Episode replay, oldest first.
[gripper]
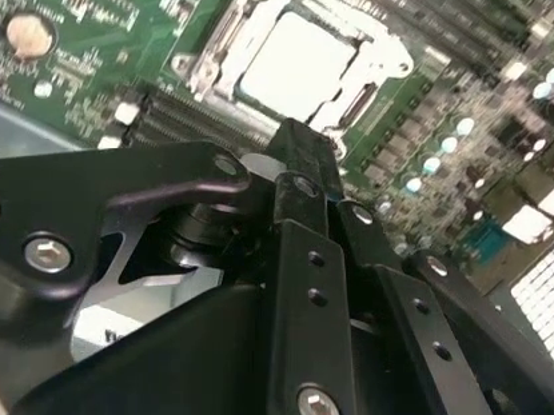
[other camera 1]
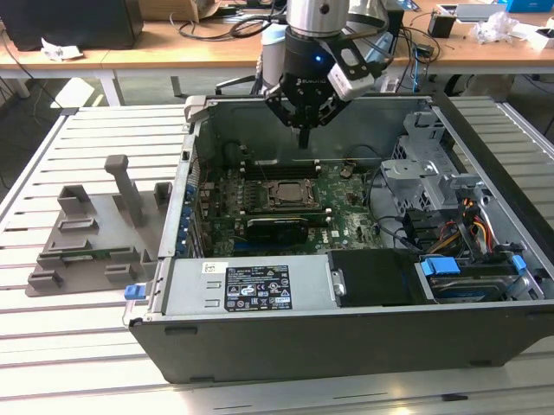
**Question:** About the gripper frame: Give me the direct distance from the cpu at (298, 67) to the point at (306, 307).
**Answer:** 186 mm

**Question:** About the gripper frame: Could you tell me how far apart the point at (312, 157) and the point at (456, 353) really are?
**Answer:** 74 mm

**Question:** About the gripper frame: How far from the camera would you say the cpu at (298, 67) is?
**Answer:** 249 mm

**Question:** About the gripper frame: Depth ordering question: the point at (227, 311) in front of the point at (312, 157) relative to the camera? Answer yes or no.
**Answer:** yes

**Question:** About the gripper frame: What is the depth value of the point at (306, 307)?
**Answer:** 83 mm

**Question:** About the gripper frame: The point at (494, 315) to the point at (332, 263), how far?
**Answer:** 41 mm

